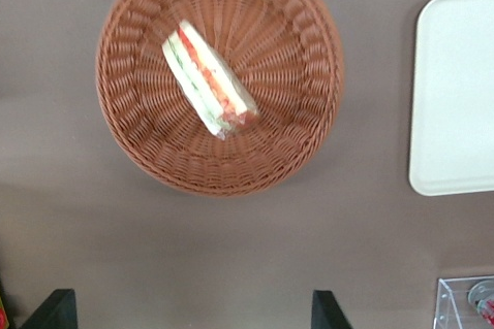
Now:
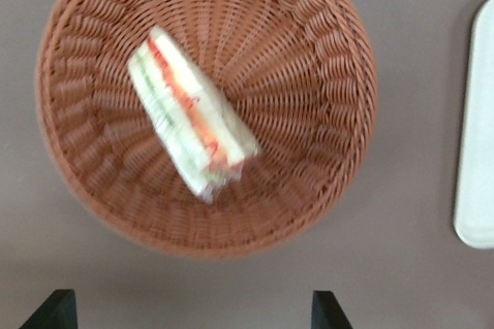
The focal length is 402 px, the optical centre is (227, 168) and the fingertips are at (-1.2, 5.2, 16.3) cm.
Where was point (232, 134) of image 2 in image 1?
[239, 95]
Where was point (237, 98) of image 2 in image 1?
[242, 74]
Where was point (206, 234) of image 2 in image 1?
[217, 178]
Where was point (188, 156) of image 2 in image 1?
[207, 109]
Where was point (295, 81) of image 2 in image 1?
[285, 63]
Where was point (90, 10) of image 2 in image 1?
[138, 9]
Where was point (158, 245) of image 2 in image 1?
[180, 185]
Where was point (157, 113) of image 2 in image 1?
[185, 81]
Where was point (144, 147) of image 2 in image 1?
[170, 112]
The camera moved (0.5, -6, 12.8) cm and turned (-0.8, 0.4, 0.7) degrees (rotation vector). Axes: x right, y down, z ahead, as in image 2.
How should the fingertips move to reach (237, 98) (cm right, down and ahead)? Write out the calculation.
Same point in image 1: (242, 74)
Lens distortion: small
With the camera's turn undone = (242, 74) rotated by (0.8, -0.4, -0.7) degrees = (238, 68)
Disparity in y = 68 − 98 = -30 px
Pixels from centre = 68 − 168 = -100 px
Depth = (focal length × move down − pixels from centre × move ahead) / disparity = (402 × (-6) − (-100) × 12.8) / (-30) = (-2412 − (-1280)) / (-30) = -1132 / (-30) = 37.7 cm
Right of the camera = (x − centre x) × depth / focal length = (237 − 227) × 37.7 / 402 = 0.9 cm
Down from the camera = (y − centre y) × depth / focal length = (98 − 168) × 37.7 / 402 = -6.6 cm
From the fingertips = (right, down, depth) − fingertips = (0.9, -6.6, 37.7) − (-1.2, 5.2, 16.3) = (2.1, -11.8, 21.4) cm
Would the fingertips close on that exact spot? no
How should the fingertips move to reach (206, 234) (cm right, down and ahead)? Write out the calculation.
Same point in image 1: (217, 178)
Lens distortion: small
With the camera's turn undone = (217, 178) rotated by (0.8, -0.4, -0.7) degrees = (214, 173)
Disparity in y = 173 − 234 = -61 px
Pixels from centre = 173 − 168 = 5 px
Depth = (focal length × move down − pixels from centre × move ahead) / disparity = (402 × (-6) − 5 × 12.8) / (-61) = (-2412 − 64) / (-61) = -2476 / (-61) = 40.6 cm
Right of the camera = (x − centre x) × depth / focal length = (206 − 227) × 40.6 / 402 = -2.1 cm
Down from the camera = (y − centre y) × depth / focal length = (234 − 168) × 40.6 / 402 = 6.7 cm
From the fingertips = (right, down, depth) − fingertips = (-2.1, 6.7, 40.6) − (-1.2, 5.2, 16.3) = (-0.9, 1.5, 24.3) cm
Would the fingertips close on that exact spot? no
